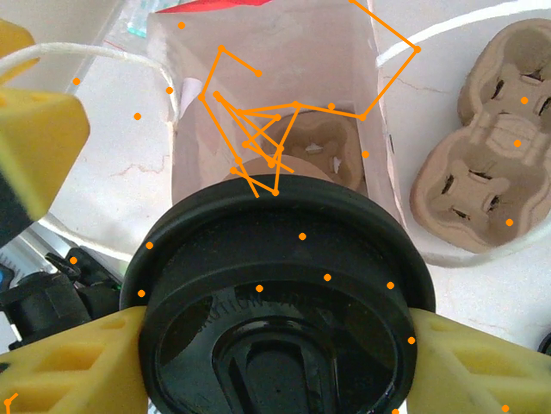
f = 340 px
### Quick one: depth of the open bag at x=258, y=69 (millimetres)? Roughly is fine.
266 millimeters.

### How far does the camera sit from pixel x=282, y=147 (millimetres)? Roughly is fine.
398 millimeters.

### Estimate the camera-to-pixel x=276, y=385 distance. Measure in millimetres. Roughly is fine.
80 millimeters.

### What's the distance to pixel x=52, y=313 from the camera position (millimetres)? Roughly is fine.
347 millimeters.

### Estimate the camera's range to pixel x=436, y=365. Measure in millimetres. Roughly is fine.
72 millimeters.

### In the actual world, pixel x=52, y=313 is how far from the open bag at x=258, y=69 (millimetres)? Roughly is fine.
319 millimeters.

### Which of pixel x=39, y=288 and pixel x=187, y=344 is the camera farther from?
Pixel x=39, y=288.

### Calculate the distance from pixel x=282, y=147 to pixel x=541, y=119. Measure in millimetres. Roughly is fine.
261 millimeters.

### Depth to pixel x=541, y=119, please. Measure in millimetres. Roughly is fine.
325 millimeters.

